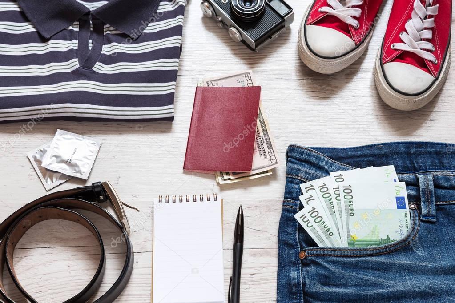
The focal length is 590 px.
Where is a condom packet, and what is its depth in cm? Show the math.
Pixel: (71, 154)
Opposite edges: (44, 156), (97, 153)
Span in the image = √((97 − 44)² + (156 − 153)²) = 53 px
Actual span ≈ 7.2 cm
Distance = focal length × actual span / span in the image = 590 × 7.2 / 53 = 80.2 cm
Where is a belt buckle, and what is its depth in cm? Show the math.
Pixel: (117, 205)
Opposite edges: (105, 181), (129, 234)
Span in the image = √((129 − 105)² + (234 − 181)²) = 58 px
Actual span ≈ 7.3 cm
Distance = focal length × actual span / span in the image = 590 × 7.3 / 58 = 74.3 cm
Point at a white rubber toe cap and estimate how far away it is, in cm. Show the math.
Pixel: (328, 41)
Opposite edges: (306, 35), (352, 48)
Span in the image = √((352 − 306)² + (48 − 35)²) = 48 px
Actual span ≈ 6.6 cm
Distance = focal length × actual span / span in the image = 590 × 6.6 / 48 = 81.1 cm
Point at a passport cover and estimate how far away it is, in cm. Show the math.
Pixel: (222, 129)
Opposite edges: (208, 173), (237, 87)
Span in the image = √((237 − 208)² + (173 − 87)²) = 91 px
Actual span ≈ 12.4 cm
Distance = focal length × actual span / span in the image = 590 × 12.4 / 91 = 80.4 cm
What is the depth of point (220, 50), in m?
0.846
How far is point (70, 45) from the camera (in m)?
0.806
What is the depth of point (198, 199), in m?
0.779
